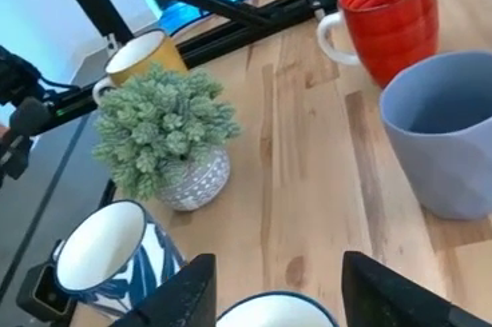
Q1. The blue-grey mug at (456, 103) closer than 16 centimeters to the fingertips? Yes or no?
A1. no

Q2. How far does the TCP still need to travel forward to reach the level of the red mug at (391, 11)? (in centimetres) Just the number.
A2. 32.3

Q3. Lateral shift needed to align the end effector with the red mug at (391, 11)? (in centimetres) Just the number. Count right as positive.
A3. 12.2

Q4. do i go right to grab the handle at (346, 58)? Yes or no?
A4. yes

Q5. Check the wrist cam and decide if the hand goes up or down to aim at the red mug at (391, 11).
A5. up

